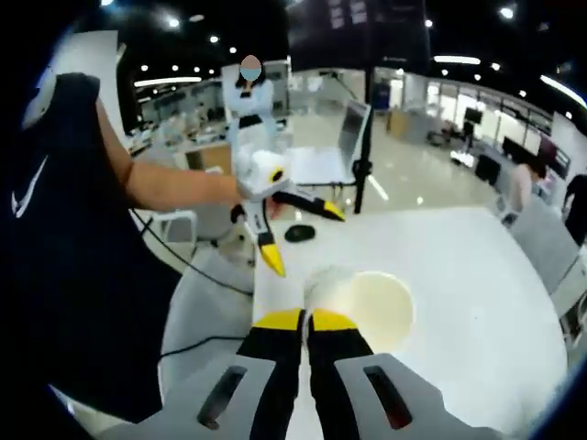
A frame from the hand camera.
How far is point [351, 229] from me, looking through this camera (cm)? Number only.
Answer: 64.5
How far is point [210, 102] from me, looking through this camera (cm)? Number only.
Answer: 488.0
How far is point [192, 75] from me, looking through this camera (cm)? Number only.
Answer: 404.1
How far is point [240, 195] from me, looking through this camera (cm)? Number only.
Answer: 31.6
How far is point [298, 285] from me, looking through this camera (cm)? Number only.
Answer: 48.5
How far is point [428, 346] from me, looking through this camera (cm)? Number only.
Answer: 31.8
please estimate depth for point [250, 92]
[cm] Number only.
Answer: 127.8
